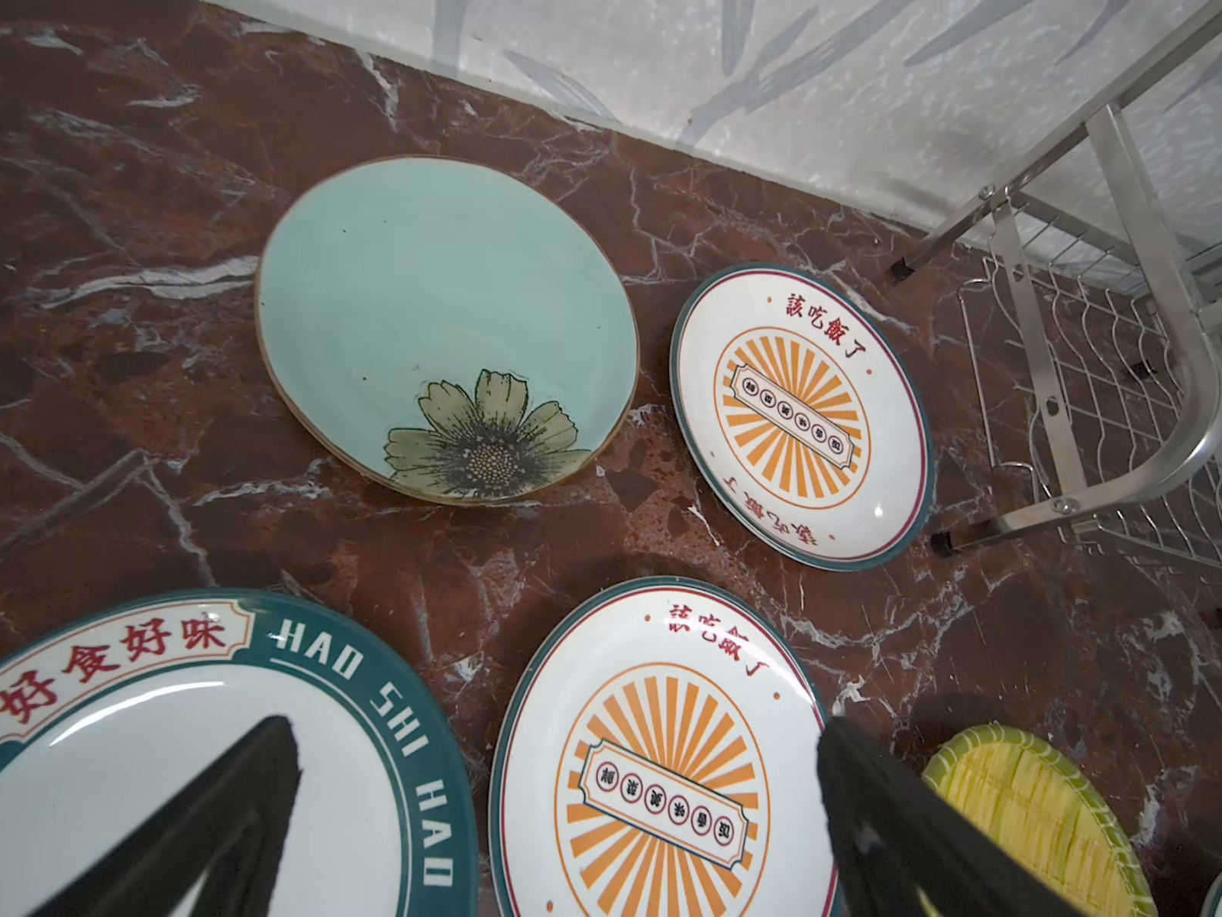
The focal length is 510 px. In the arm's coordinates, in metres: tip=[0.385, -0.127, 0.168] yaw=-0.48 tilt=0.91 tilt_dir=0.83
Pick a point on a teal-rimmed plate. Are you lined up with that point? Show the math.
Teal-rimmed plate: pixel (654, 788)
Going straight down, the gripper lands at: (448, 720)
Gap right in the image: about 0.098 m
Gap up in the image: about -0.029 m
Image right, in the arm's axes = (cos(yaw), sin(yaw)) = (cos(-0.48), sin(-0.48)) = (0.887, -0.462)
Image up, in the arm's axes = (-sin(yaw), cos(yaw)) = (0.462, 0.887)
Move = gap right * image right + gap up * image up = 0.098 * (0.887, -0.462) + (-0.029) * (0.462, 0.887) = (0.074, -0.071) m
Target = tip + move = (0.385, -0.127) + (0.074, -0.071) = (0.459, -0.198) m
Length of the move = sqrt(0.074^2 + (-0.071)^2) = 0.103 m
Lined up (within 0.02 m)? 0.103 >= 0.02, so no
